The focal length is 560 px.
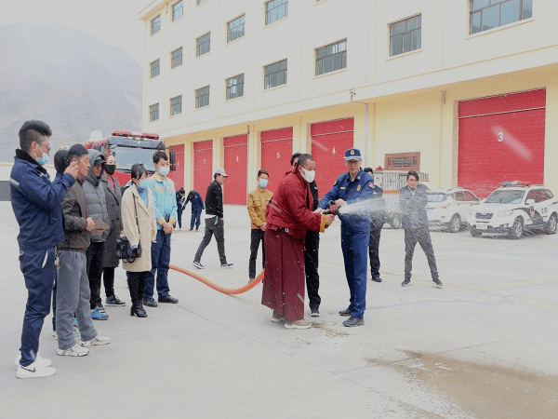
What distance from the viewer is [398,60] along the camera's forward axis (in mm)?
24016

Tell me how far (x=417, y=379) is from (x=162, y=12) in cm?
4370

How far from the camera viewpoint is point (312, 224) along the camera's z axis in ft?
19.9

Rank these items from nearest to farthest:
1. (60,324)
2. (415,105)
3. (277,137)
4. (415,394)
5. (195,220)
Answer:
1. (415,394)
2. (60,324)
3. (195,220)
4. (415,105)
5. (277,137)

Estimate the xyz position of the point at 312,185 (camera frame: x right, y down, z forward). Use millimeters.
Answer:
(445, -311, 7336)

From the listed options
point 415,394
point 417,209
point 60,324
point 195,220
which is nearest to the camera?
point 415,394

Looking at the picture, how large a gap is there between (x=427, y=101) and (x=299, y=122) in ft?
28.1

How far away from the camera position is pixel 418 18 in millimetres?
23344

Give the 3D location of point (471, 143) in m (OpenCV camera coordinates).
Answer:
(7.63, -2.59, 22.14)

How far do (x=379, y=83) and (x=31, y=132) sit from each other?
21.1m

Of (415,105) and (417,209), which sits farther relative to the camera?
(415,105)

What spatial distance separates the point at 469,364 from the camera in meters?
4.81

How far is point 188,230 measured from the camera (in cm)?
1991

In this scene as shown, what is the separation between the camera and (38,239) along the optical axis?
171 inches

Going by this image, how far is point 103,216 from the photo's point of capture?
6.21 metres

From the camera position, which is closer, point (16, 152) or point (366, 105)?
point (16, 152)

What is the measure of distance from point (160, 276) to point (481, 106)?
17.7 meters

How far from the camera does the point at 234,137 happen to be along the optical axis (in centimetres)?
3625

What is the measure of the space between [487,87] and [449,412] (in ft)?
64.3

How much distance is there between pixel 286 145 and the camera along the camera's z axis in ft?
104

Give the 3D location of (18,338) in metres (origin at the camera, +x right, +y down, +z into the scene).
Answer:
(-2.57, 1.27, 5.52)

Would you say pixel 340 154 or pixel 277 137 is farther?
pixel 277 137

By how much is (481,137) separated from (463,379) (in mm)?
18871
